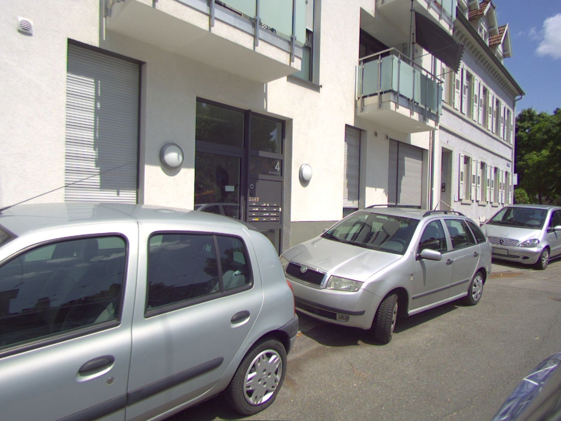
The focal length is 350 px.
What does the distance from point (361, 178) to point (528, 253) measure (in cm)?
453

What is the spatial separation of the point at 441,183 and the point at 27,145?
13.2 metres

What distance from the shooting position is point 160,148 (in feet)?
17.4

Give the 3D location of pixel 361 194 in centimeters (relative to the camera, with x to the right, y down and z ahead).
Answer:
(222, -44, 981)

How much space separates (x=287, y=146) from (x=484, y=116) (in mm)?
14285

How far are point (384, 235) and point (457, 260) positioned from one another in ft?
4.04

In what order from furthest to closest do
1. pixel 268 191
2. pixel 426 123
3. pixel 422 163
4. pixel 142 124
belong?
pixel 422 163, pixel 426 123, pixel 268 191, pixel 142 124

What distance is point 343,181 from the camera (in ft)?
30.4

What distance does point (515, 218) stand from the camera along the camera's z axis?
11540mm

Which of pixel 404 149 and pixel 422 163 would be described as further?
pixel 422 163

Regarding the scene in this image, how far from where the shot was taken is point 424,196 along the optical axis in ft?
42.0

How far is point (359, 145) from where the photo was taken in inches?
384

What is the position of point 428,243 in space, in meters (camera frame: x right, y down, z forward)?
(2.20, 0.47, 5.38)

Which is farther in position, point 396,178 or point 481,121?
point 481,121

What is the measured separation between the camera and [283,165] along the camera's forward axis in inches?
299

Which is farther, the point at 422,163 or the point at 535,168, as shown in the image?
the point at 535,168

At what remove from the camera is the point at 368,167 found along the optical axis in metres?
9.75

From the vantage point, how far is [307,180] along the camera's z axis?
25.9 ft

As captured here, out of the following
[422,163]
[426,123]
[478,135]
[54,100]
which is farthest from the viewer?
[478,135]

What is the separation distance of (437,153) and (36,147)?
1257 centimetres

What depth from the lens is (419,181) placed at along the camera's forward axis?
496 inches

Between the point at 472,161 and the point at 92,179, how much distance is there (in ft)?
53.6

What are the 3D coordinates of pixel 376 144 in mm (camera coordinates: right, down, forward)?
(2685, -1798, 10008)
